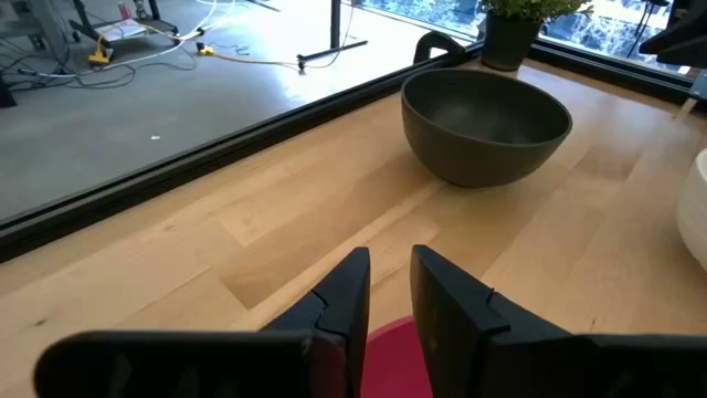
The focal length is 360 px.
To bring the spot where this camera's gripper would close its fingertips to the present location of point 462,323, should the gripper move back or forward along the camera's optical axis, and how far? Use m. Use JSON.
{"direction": "back", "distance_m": 0.044}

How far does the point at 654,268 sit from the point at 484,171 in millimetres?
159

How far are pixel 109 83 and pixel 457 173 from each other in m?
2.580

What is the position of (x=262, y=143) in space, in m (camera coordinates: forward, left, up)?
(0.365, 0.096, 0.061)

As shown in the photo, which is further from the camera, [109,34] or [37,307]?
[109,34]

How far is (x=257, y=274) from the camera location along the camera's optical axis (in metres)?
0.254

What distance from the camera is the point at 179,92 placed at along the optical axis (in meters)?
2.177

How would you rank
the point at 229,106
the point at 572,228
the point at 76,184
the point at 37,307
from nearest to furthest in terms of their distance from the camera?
the point at 37,307 < the point at 572,228 < the point at 76,184 < the point at 229,106

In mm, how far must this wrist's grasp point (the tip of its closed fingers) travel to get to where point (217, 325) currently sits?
161

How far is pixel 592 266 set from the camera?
0.937ft

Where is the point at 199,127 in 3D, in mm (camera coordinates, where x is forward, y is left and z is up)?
(1903, 840, 402)

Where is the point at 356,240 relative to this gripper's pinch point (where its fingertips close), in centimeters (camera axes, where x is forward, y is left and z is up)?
(17.6, 1.0, -1.1)

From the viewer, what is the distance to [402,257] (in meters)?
0.277

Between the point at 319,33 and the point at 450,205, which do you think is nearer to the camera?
the point at 450,205

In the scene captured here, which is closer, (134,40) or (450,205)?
(450,205)

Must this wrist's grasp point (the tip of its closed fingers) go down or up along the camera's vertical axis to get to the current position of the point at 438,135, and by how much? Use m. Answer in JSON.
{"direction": "up", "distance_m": 0.074}

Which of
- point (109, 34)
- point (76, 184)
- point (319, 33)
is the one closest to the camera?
point (76, 184)

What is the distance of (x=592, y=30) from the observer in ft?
9.275

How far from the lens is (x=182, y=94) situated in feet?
7.073

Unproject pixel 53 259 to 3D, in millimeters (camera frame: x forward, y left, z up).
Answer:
(247, 212, -39)

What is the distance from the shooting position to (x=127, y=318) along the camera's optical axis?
0.221 metres

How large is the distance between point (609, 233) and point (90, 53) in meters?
3.185

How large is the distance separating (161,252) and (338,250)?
0.426ft

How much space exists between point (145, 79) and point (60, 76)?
1.596ft

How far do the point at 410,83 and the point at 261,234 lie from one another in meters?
0.200

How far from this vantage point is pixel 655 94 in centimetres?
55.5

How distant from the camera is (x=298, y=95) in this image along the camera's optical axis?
2.278 meters
